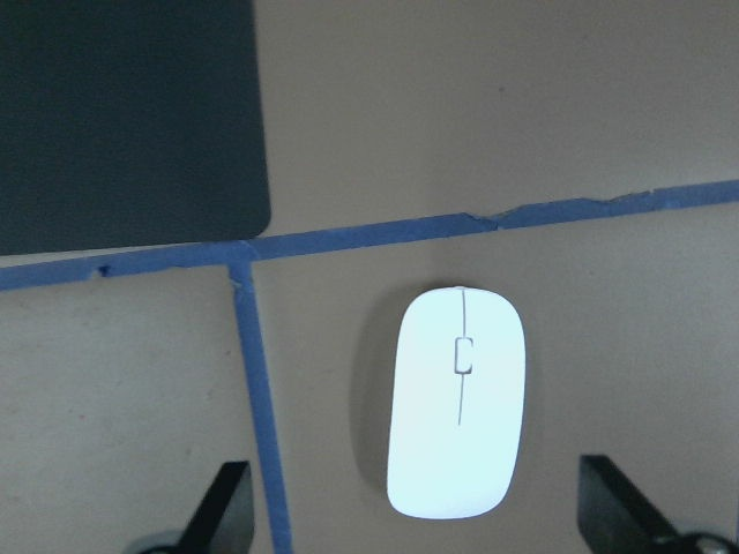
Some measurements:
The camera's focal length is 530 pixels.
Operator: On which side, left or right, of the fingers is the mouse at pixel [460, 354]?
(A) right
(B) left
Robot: (A)
